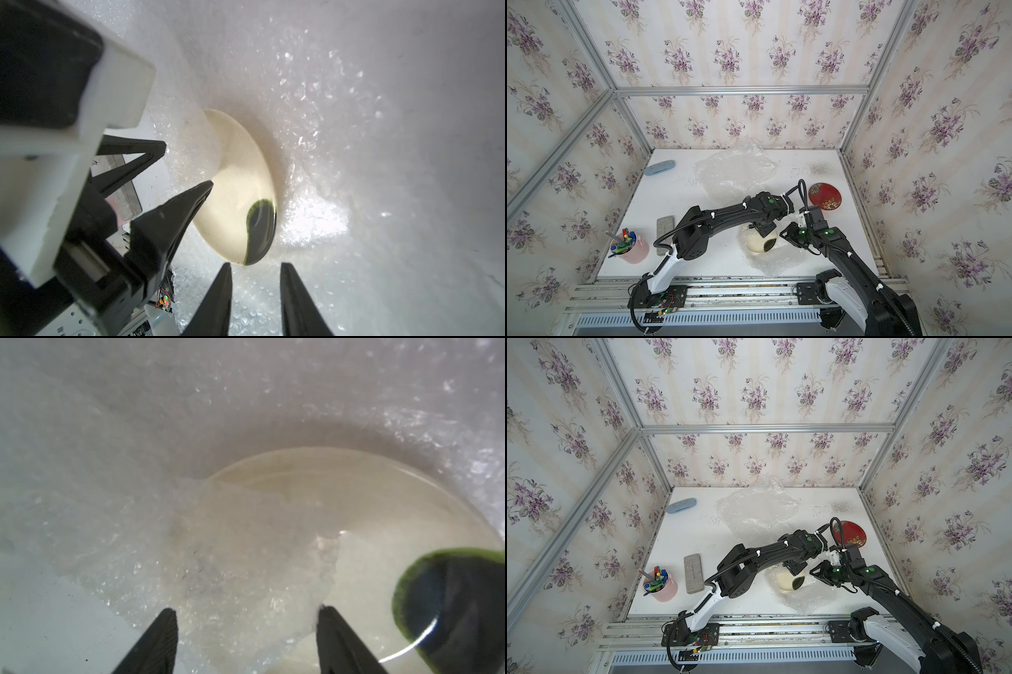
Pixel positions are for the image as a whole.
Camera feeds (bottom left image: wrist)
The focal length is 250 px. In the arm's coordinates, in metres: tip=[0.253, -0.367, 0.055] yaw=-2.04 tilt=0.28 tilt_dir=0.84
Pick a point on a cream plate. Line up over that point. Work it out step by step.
Cream plate: at (381, 509)
Spot straight below the gripper: (272, 549)
Offset right in the image ≈ 0.048 m
Offset up in the image ≈ 0.030 m
Image right, in the arm's axes = (cos(yaw), sin(yaw)) = (cos(-2.04), sin(-2.04)) = (-0.452, -0.892)
Image up, in the arm's axes = (-sin(yaw), cos(yaw)) = (0.892, -0.452)
Move = offset right × image right + offset up × image up = 0.048 × (-0.452, -0.892) + 0.030 × (0.892, -0.452) = (0.005, -0.056) m
Target = tip + move = (0.253, -0.367) + (0.005, -0.056) = (0.258, -0.423) m
Length of the move = √(0.005² + (-0.056)²) = 0.056 m
Lined up before the move (within 0.02 m)? 0.056 ≥ 0.02, so no
